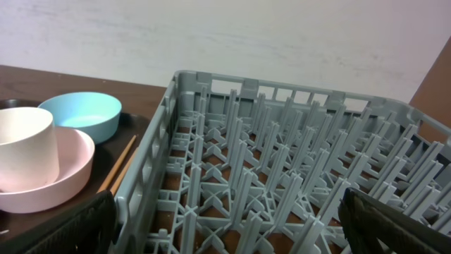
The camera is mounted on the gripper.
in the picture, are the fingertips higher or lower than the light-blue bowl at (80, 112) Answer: In the picture, the fingertips appear lower than the light-blue bowl at (80, 112).
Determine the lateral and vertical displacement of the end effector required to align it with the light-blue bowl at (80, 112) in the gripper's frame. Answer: You'd move 10.2 in left and 3.0 in down.
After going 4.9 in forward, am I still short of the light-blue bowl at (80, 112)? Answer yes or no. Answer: yes
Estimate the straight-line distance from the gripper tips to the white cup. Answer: 9.4 in away.
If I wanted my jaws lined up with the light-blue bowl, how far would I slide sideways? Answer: Roughly 10.2 in left for the light-blue bowl.
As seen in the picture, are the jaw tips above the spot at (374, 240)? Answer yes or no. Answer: Yes.
